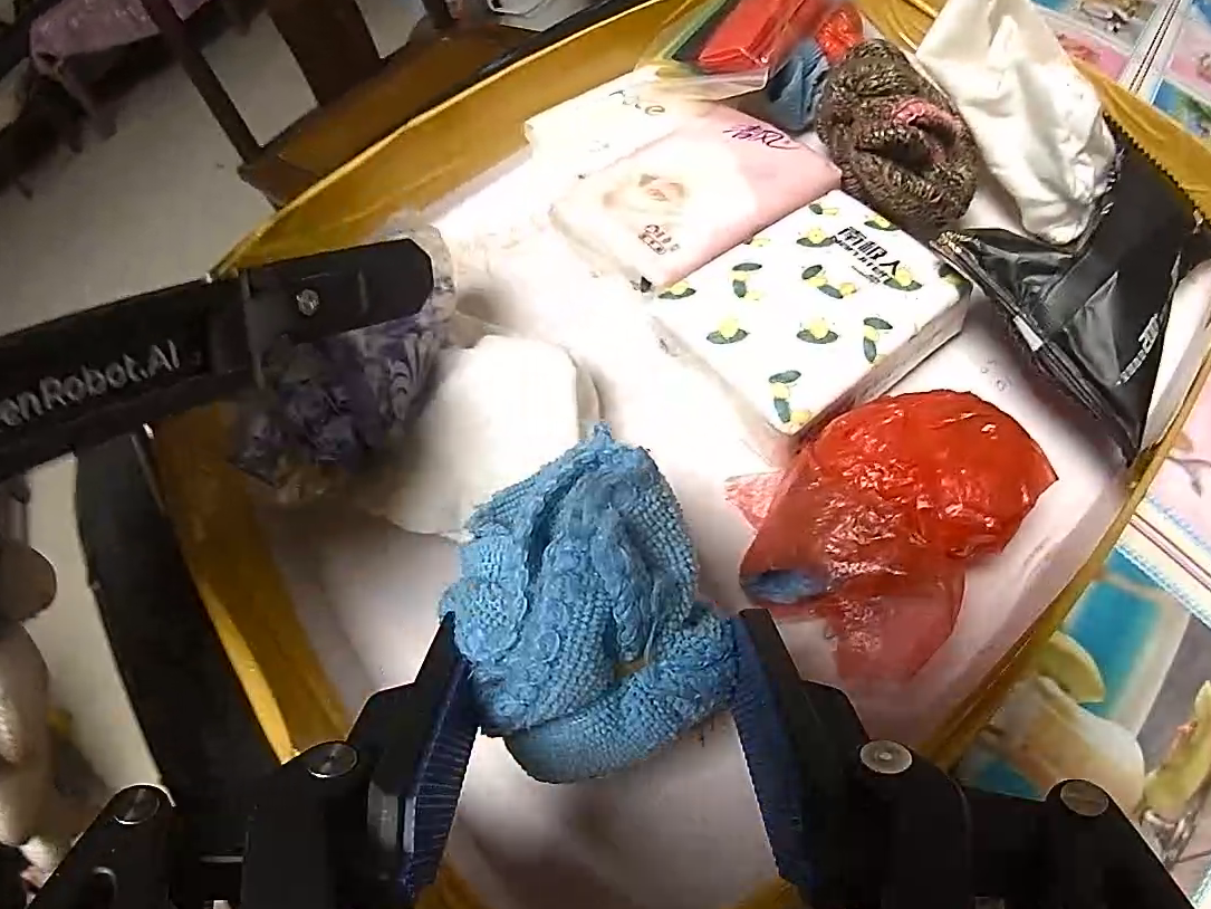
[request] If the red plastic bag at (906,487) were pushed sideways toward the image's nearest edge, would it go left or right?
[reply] Right
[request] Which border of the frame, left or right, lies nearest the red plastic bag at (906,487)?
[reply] Right
